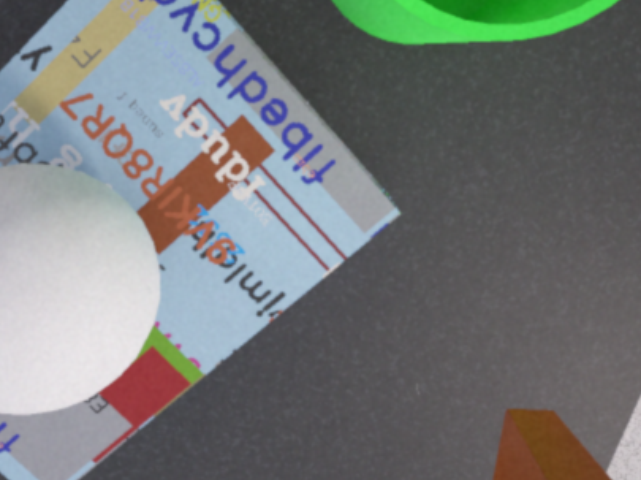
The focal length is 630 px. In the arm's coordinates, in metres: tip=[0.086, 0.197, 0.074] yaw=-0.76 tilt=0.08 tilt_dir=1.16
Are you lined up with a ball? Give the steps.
Ball: at (27, 289)
Where the gripper would land: (241, 243)
Gap right in the image ≈ -0.046 m
Gap up in the image ≈ 0.008 m (as if seen from straight overhead; perspective puts the point's pixel below the landing spot)
Image right, in the arm's axes = (cos(yaw), sin(yaw)) = (cos(-0.76), sin(-0.76)) = (0.725, -0.689)
Image up, in the arm's axes = (-sin(yaw), cos(yaw)) = (0.689, 0.725)
Move = gap right · image right + gap up · image up = -0.046 · (0.725, -0.689) + 0.008 · (0.689, 0.725) = (-0.028, 0.037) m
New position = tip + move = (0.086, 0.197) + (-0.028, 0.037) = (0.058, 0.234) m
Length of the move = √((-0.028)² + 0.037²) = 0.046 m
Lined up (within 0.02 m)? 0.046 ≥ 0.02, so no
